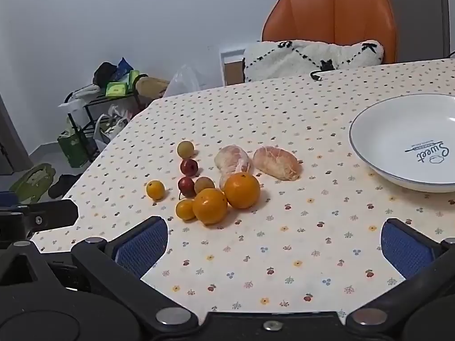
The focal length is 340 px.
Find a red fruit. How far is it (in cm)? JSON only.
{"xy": [189, 168], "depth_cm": 44.1}
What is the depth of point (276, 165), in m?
0.409
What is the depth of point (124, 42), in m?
1.921
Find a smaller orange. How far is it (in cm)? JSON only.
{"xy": [241, 188], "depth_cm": 35.6}
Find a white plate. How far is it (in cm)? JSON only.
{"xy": [441, 144], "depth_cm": 38.7}
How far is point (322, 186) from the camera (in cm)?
37.7
